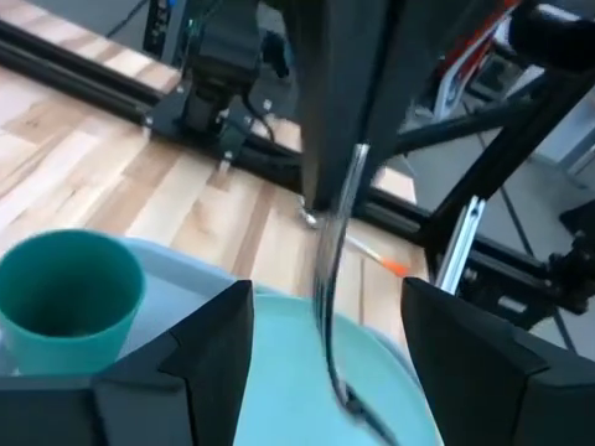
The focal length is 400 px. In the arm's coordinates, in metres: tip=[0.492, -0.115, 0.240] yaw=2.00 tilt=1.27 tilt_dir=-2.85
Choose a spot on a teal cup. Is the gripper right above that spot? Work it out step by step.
Teal cup: at (67, 295)
Going straight down, the gripper lands: below the picture
Gap right in the picture ≈ -0.099 m
Gap up in the picture ≈ 0.112 m
Picture right, in the arm's axes = (cos(yaw), sin(yaw)) = (cos(2.00), sin(2.00)) = (-0.416, 0.909)
Picture up, in the arm's axes = (-sin(yaw), cos(yaw)) = (-0.909, -0.416)
Move = gap right × picture right + gap up × picture up = -0.099 × (-0.416, 0.909) + 0.112 × (-0.909, -0.416) = (-0.061, -0.137) m
Goal = tip + move = (0.492, -0.115) + (-0.061, -0.137) = (0.431, -0.252) m
Distance to move = √((-0.061)² + (-0.137)²) = 0.150 m
Lined up (within 0.02 m)? 0.150 ≥ 0.02, so no
